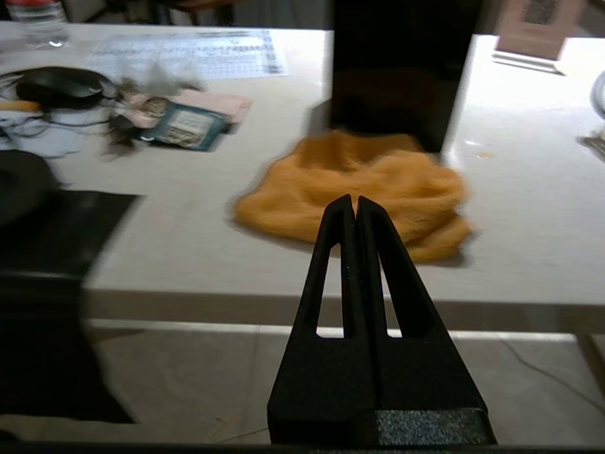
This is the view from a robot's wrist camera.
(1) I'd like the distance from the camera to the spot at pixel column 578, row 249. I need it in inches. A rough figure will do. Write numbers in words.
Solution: thirteen inches
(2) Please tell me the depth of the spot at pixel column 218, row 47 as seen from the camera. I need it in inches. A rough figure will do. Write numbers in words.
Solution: twenty-seven inches
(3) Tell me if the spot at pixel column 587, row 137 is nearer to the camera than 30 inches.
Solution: yes
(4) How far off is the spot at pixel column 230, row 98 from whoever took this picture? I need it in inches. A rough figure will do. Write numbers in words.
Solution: twenty-one inches
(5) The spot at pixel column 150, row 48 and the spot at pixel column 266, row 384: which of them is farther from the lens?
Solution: the spot at pixel column 266, row 384
